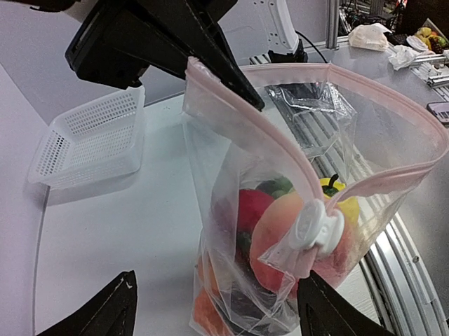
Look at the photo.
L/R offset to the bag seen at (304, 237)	1.2 inches right
